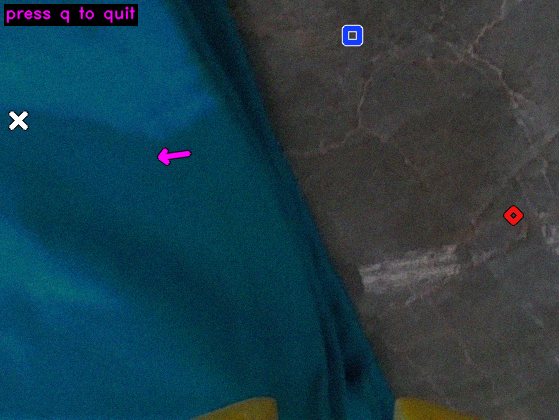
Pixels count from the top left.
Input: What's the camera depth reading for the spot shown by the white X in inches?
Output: 4.6 in
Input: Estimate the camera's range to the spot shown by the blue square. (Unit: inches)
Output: 3.8 in
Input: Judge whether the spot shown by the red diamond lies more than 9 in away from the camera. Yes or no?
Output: no
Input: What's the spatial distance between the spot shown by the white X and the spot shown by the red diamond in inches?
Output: 4.3 in
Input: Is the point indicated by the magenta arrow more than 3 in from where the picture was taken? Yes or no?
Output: yes
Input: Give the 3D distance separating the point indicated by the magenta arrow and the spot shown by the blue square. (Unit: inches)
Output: 1.9 in
